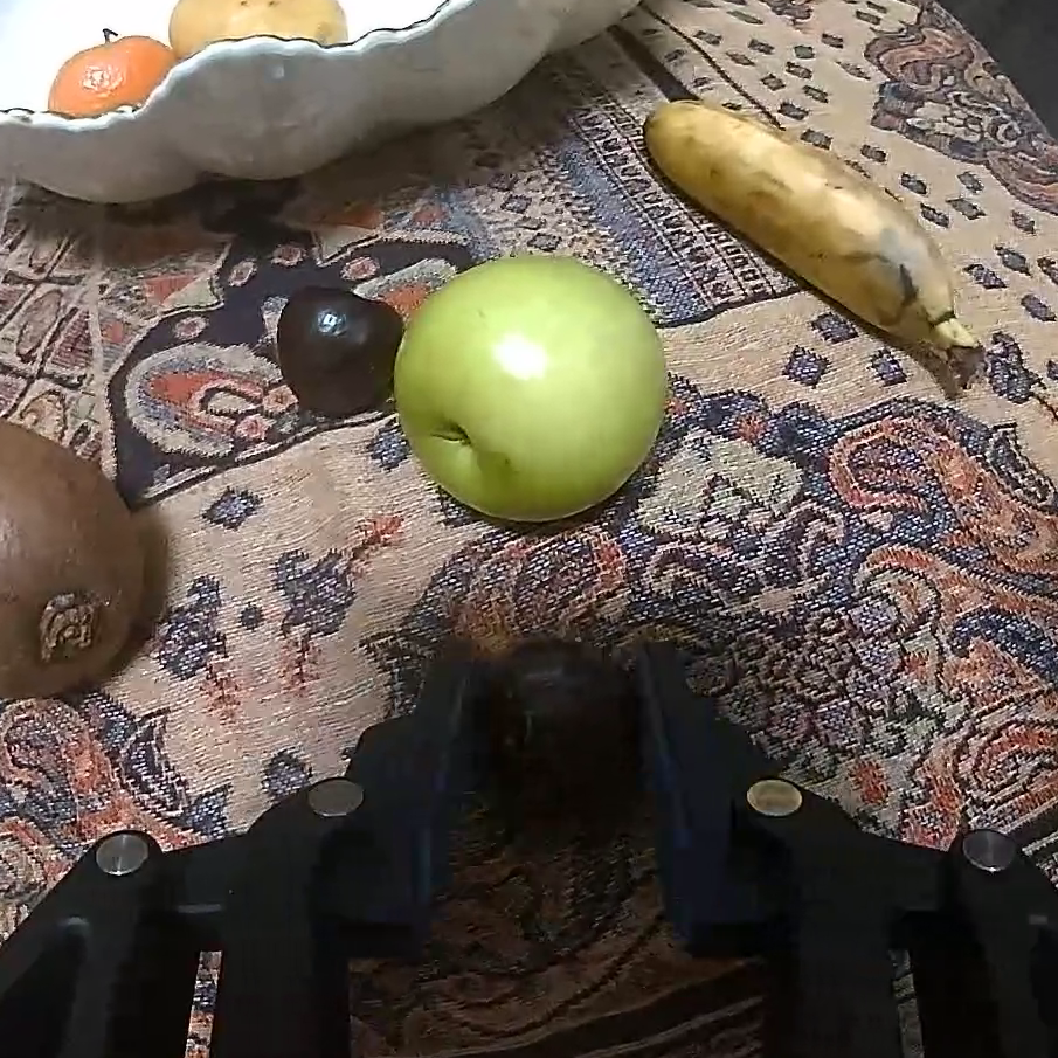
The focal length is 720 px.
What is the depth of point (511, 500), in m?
0.12
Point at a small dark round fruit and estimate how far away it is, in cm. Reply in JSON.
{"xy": [562, 730], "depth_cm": 10.6}
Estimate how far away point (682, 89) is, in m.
0.20
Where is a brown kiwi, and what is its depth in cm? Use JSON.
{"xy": [9, 557], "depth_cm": 9.8}
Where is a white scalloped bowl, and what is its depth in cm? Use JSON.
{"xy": [282, 98], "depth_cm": 12.8}
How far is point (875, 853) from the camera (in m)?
0.07
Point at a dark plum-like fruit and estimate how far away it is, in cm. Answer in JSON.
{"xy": [337, 364], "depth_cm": 14.2}
